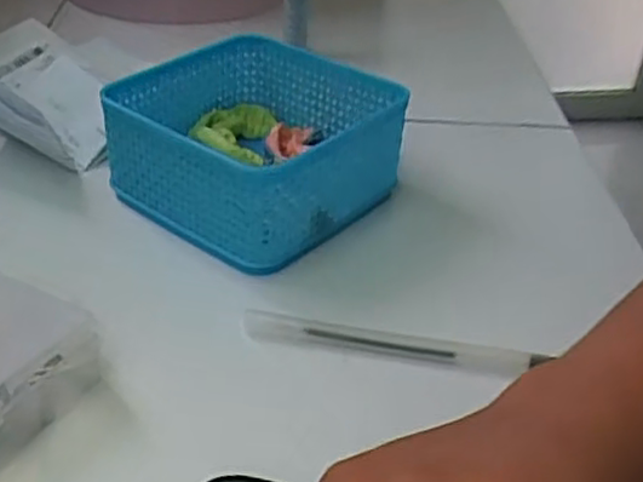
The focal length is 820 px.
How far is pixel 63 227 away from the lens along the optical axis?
0.44 meters

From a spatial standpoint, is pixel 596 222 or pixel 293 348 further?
pixel 596 222

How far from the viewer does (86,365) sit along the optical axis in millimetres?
342

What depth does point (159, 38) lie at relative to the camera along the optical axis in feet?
2.13

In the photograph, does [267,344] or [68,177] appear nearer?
[267,344]

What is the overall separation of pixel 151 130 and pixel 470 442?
260 millimetres

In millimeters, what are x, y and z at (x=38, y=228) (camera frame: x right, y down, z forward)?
(-155, -7, 434)

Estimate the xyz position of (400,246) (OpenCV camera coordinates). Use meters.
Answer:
(0.043, 0.003, 0.462)

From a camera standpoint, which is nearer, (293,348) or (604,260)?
(293,348)

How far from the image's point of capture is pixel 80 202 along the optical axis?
46.3 cm

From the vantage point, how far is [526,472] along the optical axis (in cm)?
19.3

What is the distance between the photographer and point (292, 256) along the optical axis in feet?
1.39

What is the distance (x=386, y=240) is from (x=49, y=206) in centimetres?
19.3

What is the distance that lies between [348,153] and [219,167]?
70mm

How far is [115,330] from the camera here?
371 millimetres

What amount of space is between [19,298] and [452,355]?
195 mm

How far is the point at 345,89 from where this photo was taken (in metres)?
0.49

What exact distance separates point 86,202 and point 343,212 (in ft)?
0.49

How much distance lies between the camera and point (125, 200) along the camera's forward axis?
456 millimetres

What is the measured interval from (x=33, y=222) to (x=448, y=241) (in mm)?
234

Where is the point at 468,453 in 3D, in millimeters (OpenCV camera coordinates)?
(36, 53, 207)
